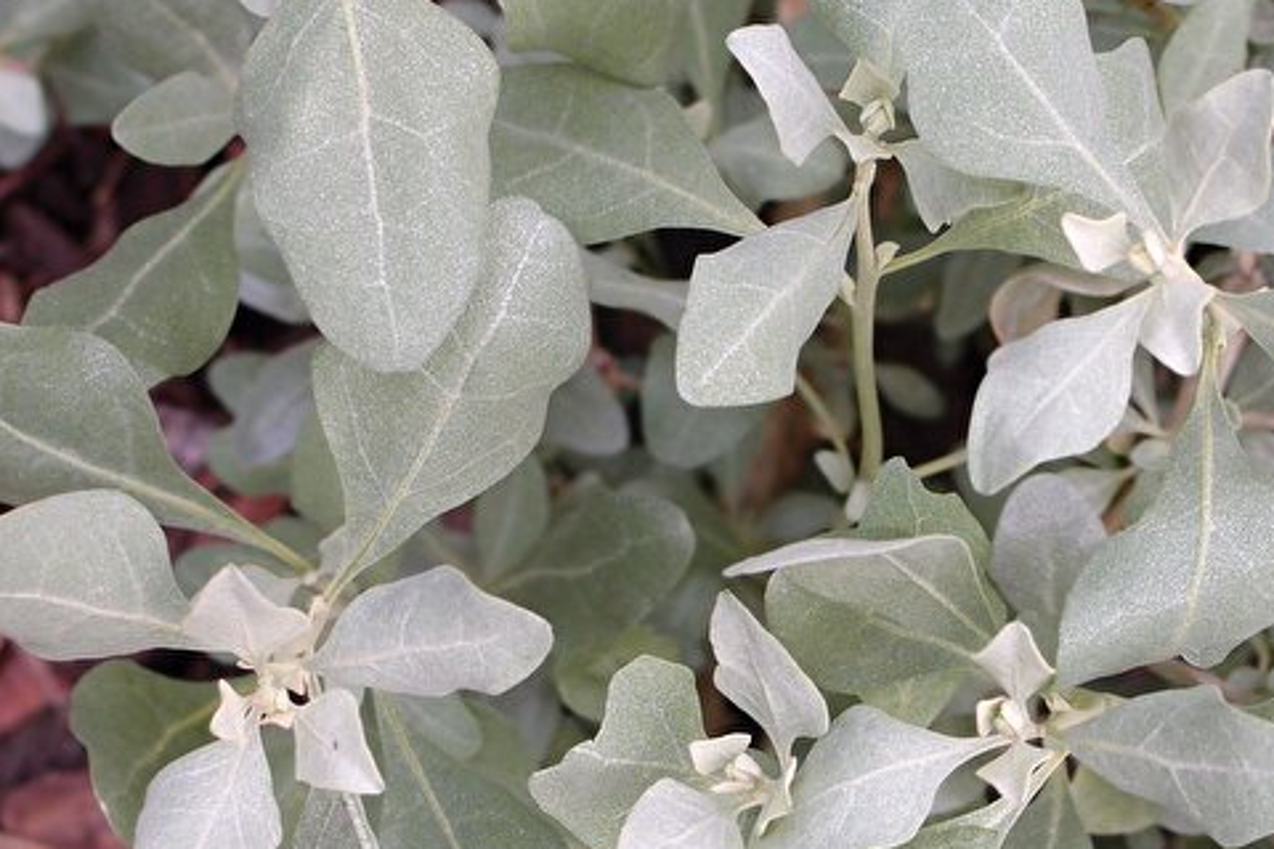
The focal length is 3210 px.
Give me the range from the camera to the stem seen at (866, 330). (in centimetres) 32.5 centimetres
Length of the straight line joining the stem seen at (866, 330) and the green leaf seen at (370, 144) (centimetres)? 5.9 centimetres
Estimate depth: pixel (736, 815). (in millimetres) 300 millimetres
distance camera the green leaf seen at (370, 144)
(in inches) 11.6 inches
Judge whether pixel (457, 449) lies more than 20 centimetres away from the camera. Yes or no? yes
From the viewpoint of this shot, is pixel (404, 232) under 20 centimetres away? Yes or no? no
